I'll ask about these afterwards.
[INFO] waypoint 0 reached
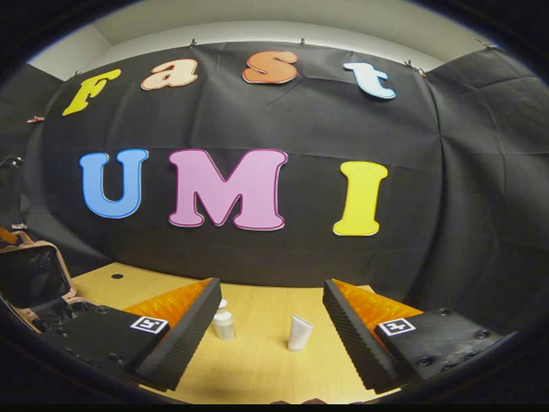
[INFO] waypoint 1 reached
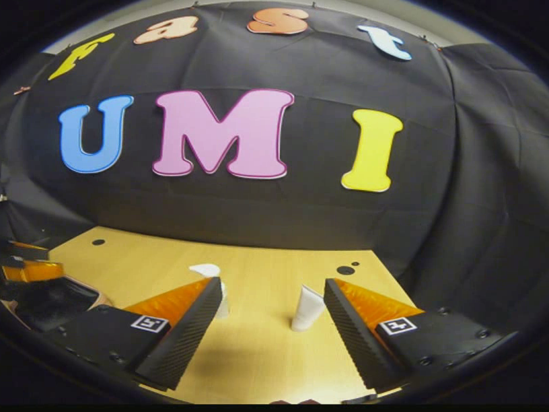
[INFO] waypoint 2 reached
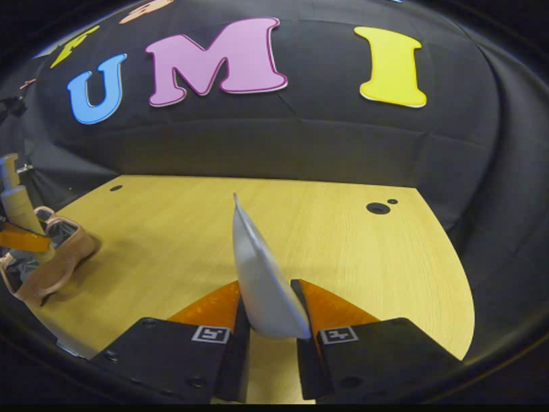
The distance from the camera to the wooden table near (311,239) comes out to 0.338 m.
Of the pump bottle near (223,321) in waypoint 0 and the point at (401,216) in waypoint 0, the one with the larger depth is the point at (401,216) in waypoint 0.
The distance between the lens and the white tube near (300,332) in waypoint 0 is 0.334 m.
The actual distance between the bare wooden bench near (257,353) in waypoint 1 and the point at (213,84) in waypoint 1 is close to 0.711 m.
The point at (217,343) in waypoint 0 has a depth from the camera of 0.380 m.
